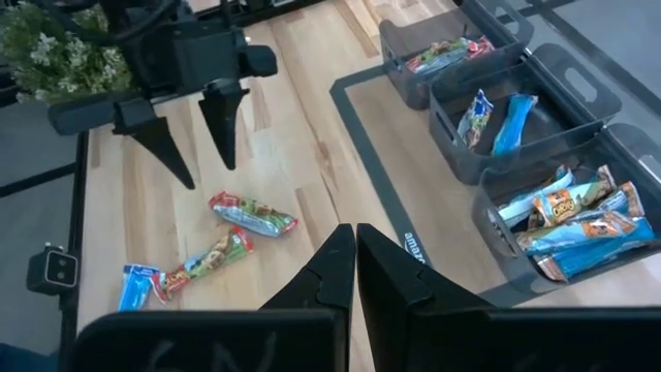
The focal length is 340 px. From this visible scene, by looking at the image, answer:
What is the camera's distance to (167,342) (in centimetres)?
3.4

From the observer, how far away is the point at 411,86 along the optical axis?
0.494 m

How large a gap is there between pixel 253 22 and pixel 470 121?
0.484 m

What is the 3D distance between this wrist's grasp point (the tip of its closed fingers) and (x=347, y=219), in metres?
0.344

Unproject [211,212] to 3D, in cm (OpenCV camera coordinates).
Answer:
(-16.9, 4.2, 48.4)

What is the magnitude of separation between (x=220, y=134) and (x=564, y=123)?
18.28 inches

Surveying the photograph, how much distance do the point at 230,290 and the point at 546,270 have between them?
37.4 centimetres

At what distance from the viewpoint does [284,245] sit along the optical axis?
1.461ft

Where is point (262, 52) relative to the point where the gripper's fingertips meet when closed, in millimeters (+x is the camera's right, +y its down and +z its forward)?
(-71, -140, 202)

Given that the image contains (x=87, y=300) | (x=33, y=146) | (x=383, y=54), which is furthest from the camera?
(x=33, y=146)

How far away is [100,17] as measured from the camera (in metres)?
0.457

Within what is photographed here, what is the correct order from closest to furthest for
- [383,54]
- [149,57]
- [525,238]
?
[149,57] → [525,238] → [383,54]

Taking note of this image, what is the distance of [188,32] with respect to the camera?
0.769ft

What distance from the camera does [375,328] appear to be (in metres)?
0.083

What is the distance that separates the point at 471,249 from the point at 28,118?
8.157 feet

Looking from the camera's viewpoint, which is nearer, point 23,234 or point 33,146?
point 23,234

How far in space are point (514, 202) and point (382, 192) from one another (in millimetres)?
162

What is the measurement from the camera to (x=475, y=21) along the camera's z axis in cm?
55.1

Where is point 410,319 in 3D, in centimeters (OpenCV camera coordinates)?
(1.5, 2.5, 6.0)

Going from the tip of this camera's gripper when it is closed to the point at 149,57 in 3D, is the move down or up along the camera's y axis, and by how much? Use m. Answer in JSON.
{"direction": "up", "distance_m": 0.113}

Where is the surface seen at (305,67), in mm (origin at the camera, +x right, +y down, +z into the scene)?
(-42, -209, 608)

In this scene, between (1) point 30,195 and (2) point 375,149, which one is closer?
(2) point 375,149

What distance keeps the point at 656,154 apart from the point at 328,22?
0.547 metres

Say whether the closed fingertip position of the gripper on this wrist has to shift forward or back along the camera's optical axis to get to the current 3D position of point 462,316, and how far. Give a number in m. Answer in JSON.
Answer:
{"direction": "back", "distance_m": 0.065}

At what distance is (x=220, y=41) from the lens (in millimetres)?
235

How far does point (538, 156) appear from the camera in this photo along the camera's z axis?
1.320 feet

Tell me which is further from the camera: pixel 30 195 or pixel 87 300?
pixel 30 195
